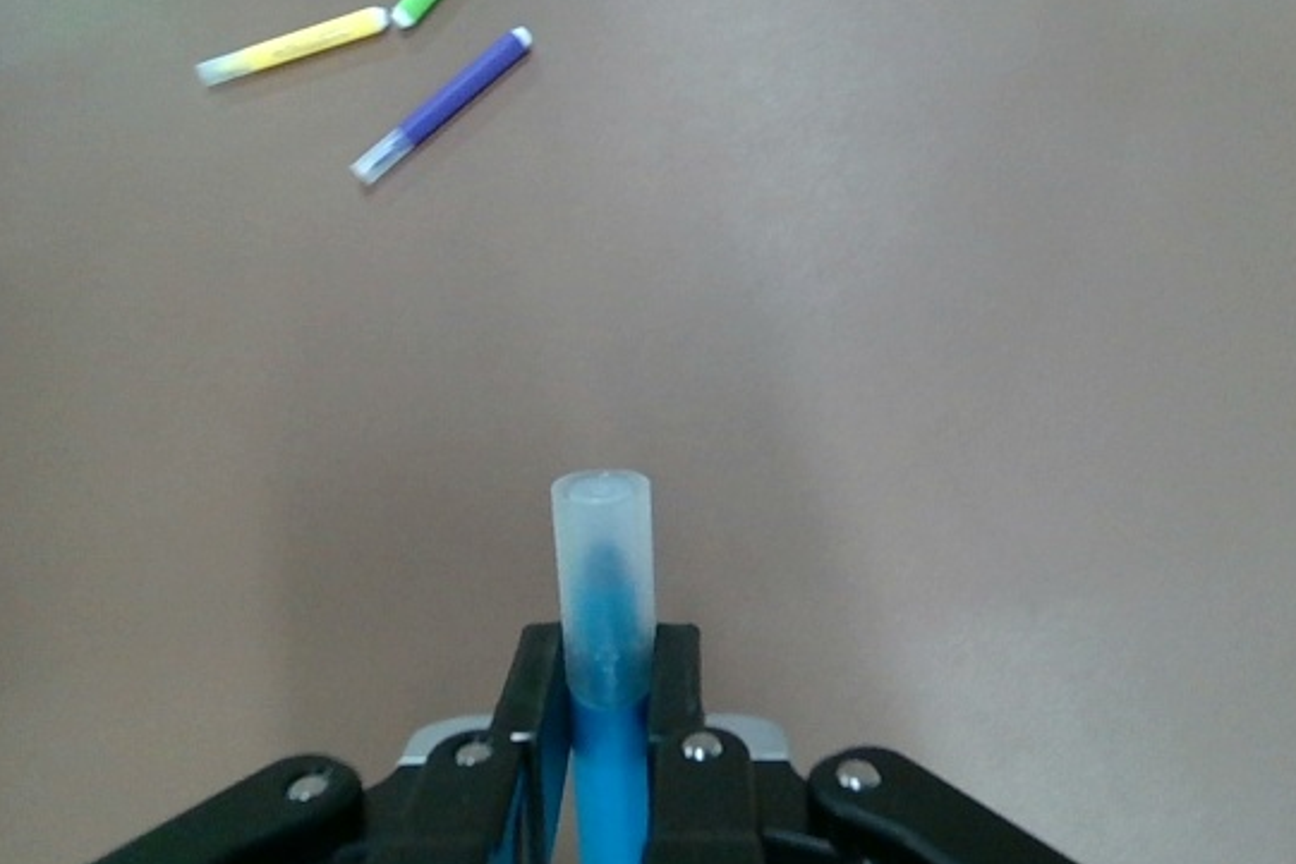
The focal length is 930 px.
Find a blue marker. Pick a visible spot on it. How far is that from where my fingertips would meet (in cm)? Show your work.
Where the fingertips would meet: pixel (610, 676), depth ≈ 16.4 cm
Blue marker: pixel (509, 49), depth ≈ 55.7 cm
Ahead = object depth − fingertip depth = 55.7 − 16.4 = 39.3 cm
Right of the fingertips ≈ -8.7 cm
Down from the fingertips ≈ -23.4 cm
Distance = √(ahead² + right² + down²) = √(39.3² + (-8.7)² + (-23.4)²) = 46.6 cm
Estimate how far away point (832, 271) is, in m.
0.464
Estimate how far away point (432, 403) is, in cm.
48.3
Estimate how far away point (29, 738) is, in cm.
45.6
